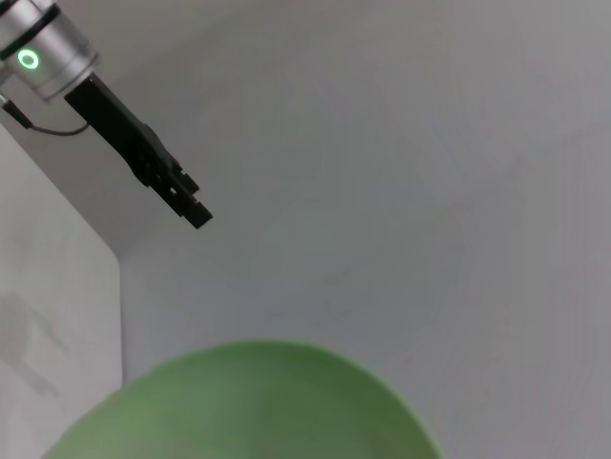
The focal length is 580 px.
Let me check the distance from the point at (42, 67) to the point at (537, 422). Report lengths in m. Answer: About 0.493 meters, straight-line.
Please tell me whether the point at (42, 67) or the point at (64, 427) is farther from the camera. Answer: The point at (64, 427).
the camera and the point at (537, 422) less than 1 meter apart? Reply YES or NO. Answer: YES.
Which has the larger distance to the camera, the point at (136, 333) or the point at (48, 359)? Answer: The point at (136, 333) is more distant.
Compute the depth of the point at (99, 251) in camera coordinates. Report lengths in m. Answer: Roughly 0.875 meters from the viewpoint.
